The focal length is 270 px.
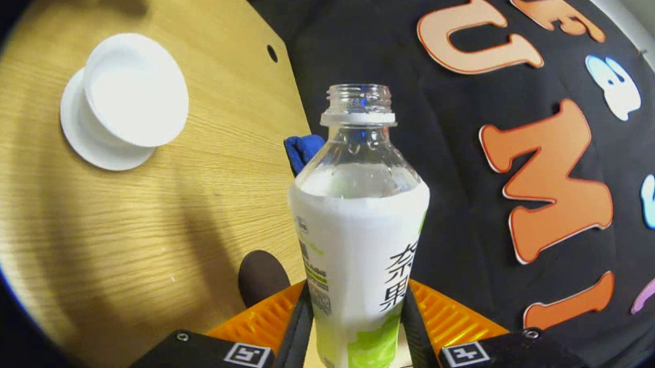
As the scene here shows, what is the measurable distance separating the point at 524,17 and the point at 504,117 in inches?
16.64

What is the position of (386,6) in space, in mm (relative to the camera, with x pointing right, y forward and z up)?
(136, 492, 506)

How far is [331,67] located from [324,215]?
1.899 ft

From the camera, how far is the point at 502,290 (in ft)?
1.380

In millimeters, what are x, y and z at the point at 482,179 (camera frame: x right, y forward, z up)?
(313, 457, 7)

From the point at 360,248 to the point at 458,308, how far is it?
65 mm

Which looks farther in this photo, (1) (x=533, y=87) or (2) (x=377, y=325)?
(1) (x=533, y=87)

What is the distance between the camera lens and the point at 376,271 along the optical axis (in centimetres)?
9.4

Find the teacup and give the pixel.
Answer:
(134, 89)

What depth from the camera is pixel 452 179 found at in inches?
18.70

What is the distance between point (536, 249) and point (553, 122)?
12.87 inches

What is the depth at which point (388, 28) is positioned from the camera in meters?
0.501

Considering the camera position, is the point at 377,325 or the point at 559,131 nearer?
the point at 377,325

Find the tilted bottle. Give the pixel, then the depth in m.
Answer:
(358, 228), 0.085 m

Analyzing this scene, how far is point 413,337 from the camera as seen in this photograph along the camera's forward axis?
9.0 cm

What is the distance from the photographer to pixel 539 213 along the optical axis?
403 millimetres

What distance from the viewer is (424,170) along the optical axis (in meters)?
0.499

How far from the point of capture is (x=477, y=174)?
461mm

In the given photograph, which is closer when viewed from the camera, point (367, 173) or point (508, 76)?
point (367, 173)
